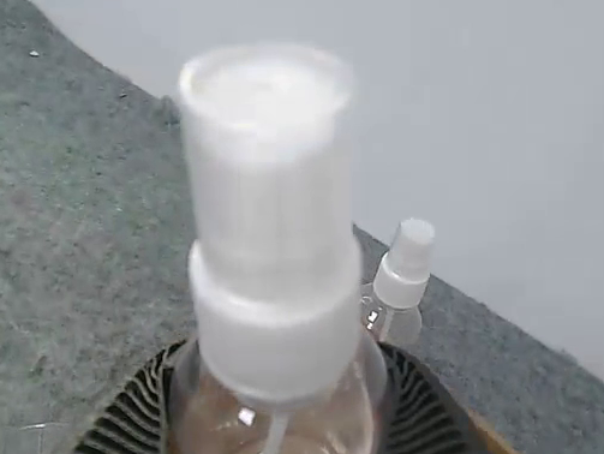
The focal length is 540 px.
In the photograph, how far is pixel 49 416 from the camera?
31.0 centimetres

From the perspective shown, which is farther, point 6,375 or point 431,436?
point 6,375

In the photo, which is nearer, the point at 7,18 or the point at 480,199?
the point at 480,199

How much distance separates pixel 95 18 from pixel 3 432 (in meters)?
0.530

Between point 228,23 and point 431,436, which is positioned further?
point 228,23

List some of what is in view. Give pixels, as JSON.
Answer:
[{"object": "held bottle", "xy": [273, 347]}]

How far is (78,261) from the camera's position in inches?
16.15

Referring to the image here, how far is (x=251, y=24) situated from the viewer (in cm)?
53.5

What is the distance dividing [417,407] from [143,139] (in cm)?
50.5

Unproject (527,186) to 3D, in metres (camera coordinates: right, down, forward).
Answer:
(0.185, -0.033, 0.445)

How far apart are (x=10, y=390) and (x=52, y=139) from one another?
0.273 m

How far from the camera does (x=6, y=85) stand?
55.8cm

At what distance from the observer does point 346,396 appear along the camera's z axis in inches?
4.04

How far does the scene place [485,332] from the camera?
0.482 m

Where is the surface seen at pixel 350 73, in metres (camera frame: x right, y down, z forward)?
(0.044, -0.139, 0.495)

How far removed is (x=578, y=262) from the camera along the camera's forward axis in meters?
0.444

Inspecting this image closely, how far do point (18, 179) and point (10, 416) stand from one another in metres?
0.224

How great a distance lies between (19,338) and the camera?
0.346 metres
